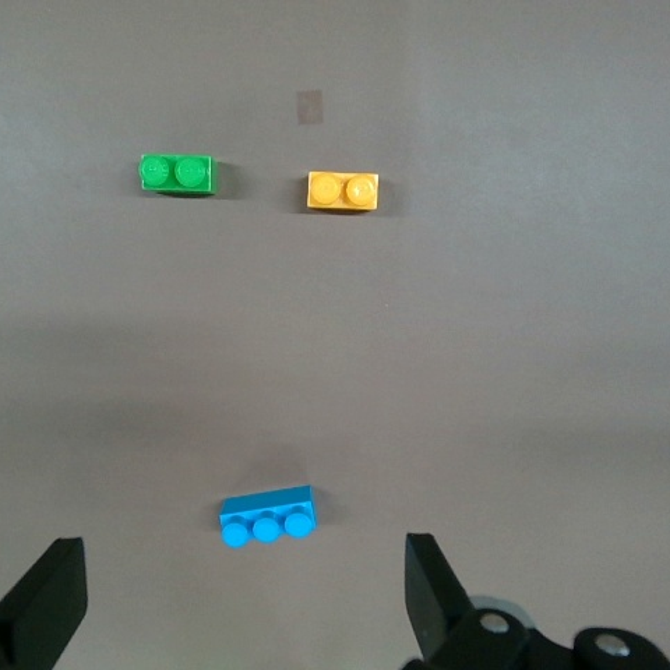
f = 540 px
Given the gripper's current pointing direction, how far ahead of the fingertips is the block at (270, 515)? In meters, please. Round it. 0.37 m
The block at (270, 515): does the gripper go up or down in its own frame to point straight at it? down
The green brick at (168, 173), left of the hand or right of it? left
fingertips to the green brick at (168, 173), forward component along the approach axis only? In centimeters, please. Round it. 33 cm
